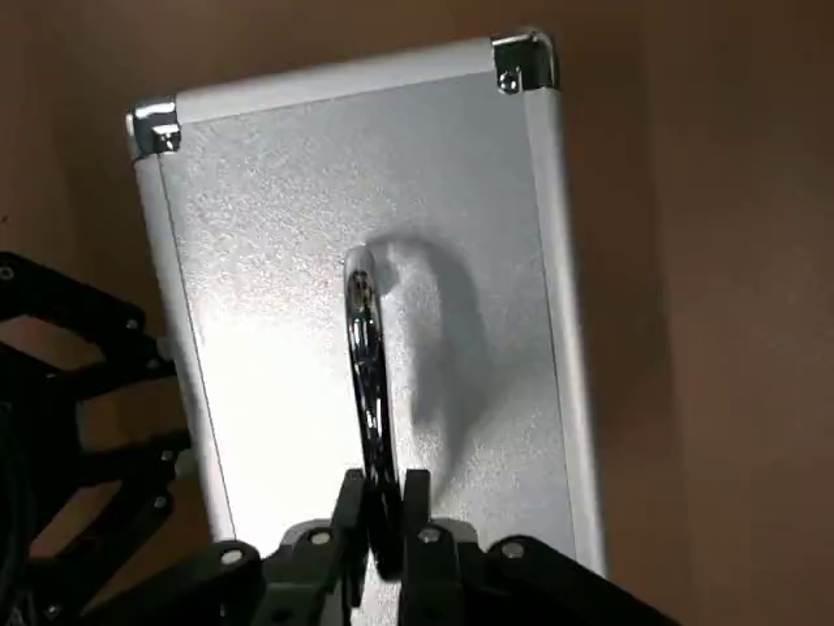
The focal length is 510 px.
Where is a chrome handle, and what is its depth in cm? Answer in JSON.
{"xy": [366, 339], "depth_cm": 14.0}
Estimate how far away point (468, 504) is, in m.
0.19
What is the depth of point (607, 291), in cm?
33.4
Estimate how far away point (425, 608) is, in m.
0.08
